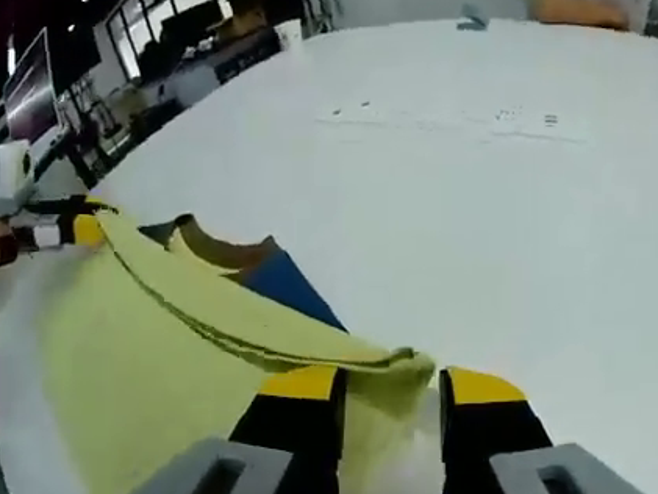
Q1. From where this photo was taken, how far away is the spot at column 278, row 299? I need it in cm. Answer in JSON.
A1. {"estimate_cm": 18.8}

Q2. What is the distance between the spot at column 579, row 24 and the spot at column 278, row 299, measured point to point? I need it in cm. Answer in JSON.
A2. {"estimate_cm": 86.1}

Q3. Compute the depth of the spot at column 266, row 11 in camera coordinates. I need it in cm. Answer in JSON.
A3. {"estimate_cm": 194.1}

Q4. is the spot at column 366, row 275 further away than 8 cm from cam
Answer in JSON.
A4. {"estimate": true}

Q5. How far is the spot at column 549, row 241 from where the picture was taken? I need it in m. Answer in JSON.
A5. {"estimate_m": 0.159}

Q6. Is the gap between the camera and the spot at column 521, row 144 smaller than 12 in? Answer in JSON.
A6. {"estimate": true}

